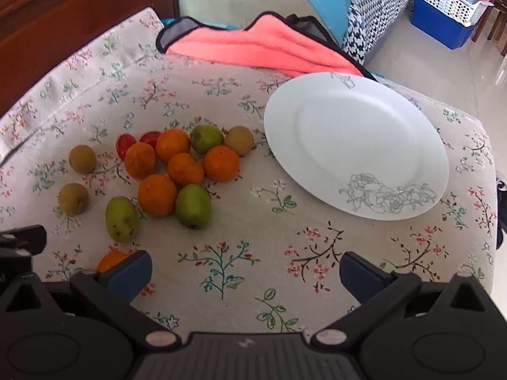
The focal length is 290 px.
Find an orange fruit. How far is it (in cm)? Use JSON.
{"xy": [157, 193], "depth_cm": 21.2}
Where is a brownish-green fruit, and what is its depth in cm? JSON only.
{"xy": [73, 200], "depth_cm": 21.4}
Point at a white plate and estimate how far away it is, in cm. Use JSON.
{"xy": [345, 135], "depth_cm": 28.3}
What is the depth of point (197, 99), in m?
0.315
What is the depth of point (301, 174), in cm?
24.1
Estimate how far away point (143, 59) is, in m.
0.381
